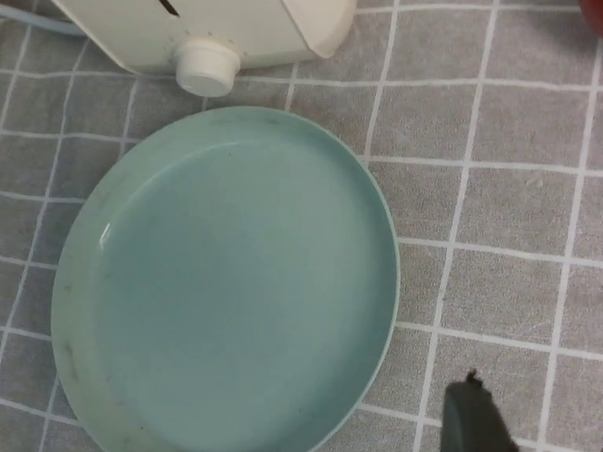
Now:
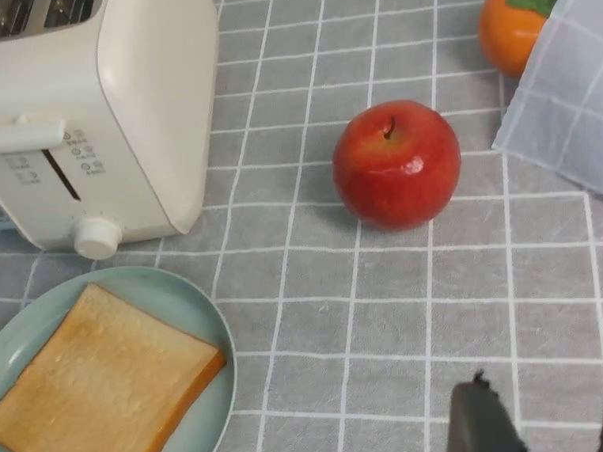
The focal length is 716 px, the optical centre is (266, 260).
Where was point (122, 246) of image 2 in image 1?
[241, 74]
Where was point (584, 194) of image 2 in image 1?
out of view
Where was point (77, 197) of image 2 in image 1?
[175, 12]
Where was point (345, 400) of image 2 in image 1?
[560, 328]
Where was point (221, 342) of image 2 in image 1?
[378, 224]
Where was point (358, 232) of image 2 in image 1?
[597, 57]
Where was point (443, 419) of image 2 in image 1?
out of view
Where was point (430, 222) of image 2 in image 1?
out of view
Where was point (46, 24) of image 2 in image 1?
out of view
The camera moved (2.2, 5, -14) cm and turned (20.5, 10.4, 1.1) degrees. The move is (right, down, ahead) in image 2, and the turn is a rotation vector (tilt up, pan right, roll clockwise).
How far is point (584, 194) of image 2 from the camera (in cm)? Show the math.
Same point in image 1: out of view, so can't triangulate
Estimated depth ≈ 46.8 cm
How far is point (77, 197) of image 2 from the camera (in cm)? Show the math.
Same point in image 1: (175, 12)
Lens distortion: small
Without the rotation = (175, 12) rotated by (-20.5, -10.4, -1.1) degrees = (44, 277)
Shift in y = 277 − 197 = 80 px
Pixels from centre = 277 − 260 = 17 px
Depth = (focal length × move down − pixels from centre × move ahead) / shift = (716 × 5 − 17 × (-14)) / 80 = (3580 − (-238)) / 80 = 3818 / 80 = 47.7 cm
